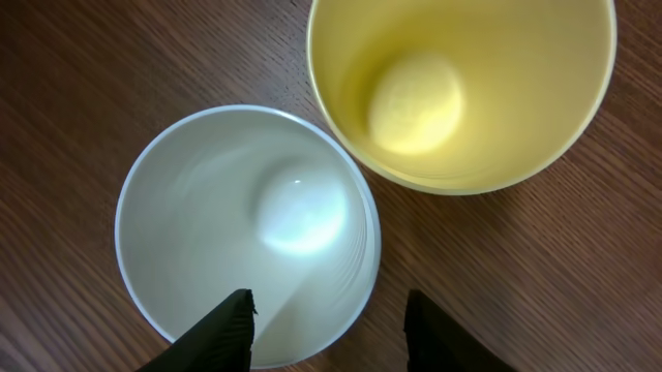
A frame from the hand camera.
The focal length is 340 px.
(1) To put the yellow cup at column 461, row 93 on the opposite side of the white cup at column 248, row 233 in the camera's view, should it be moved left or right?
[a] left
[b] right
Solution: a
(2) From the camera's view, is the claim 'the white cup at column 248, row 233 is not left of the yellow cup at column 461, row 93' mistaken?
[a] no
[b] yes
Solution: b
